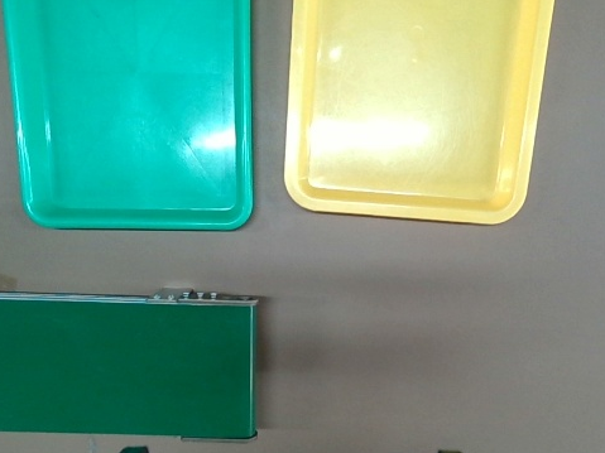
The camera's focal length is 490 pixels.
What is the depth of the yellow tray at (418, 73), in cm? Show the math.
True size ~ 26.6 cm
Edge pixels: (289, 88), (538, 102)
Size in pixels = sqrt((538 - 289)**2 + (102 - 88)**2) = 249 px
Distance = focal length * true size / size in pixels = 490 * 26.6 / 249 = 52.3 cm
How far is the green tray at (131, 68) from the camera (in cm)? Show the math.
True size ~ 24.9 cm
Edge pixels: (14, 104), (249, 104)
Size in pixels = 249 - 14 = 235 px
Distance = focal length * true size / size in pixels = 490 * 24.9 / 235 = 51.9 cm
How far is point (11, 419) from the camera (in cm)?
52.4
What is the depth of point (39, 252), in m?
0.565
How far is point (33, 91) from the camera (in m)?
0.525
